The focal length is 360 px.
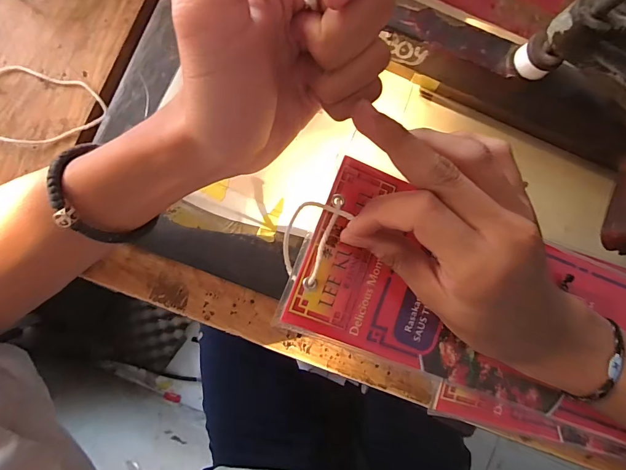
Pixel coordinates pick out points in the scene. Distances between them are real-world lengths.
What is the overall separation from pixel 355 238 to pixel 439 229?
0.150ft

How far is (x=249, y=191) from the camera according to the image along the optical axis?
0.871 feet

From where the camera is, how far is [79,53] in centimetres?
26.8

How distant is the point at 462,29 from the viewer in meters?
0.226

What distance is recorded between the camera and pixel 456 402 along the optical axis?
22.7cm

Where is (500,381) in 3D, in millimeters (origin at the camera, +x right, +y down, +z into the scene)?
(120, 93, 229)

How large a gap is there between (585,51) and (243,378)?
56.1 cm

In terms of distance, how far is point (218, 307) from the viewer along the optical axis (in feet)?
0.863

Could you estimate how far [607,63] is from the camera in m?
0.186

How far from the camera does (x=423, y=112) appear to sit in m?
0.284

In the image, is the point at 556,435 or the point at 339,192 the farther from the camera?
the point at 556,435

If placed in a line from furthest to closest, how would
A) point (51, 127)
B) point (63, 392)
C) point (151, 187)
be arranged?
1. point (63, 392)
2. point (51, 127)
3. point (151, 187)

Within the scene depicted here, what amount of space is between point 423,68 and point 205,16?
7.04 inches

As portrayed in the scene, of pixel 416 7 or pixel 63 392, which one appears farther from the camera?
pixel 63 392

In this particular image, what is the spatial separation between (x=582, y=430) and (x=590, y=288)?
9.5cm

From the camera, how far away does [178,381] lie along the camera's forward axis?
113.4 centimetres

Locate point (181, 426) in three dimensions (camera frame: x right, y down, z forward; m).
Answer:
(-0.372, 0.539, 1.012)

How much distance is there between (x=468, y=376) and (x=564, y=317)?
2.61 inches

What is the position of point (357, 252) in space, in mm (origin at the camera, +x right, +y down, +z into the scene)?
(27, 10, 214)

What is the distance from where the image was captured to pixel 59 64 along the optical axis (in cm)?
26.6

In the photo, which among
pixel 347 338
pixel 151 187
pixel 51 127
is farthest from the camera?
pixel 51 127

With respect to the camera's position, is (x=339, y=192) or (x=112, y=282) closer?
(x=339, y=192)

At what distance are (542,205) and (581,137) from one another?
0.182 feet
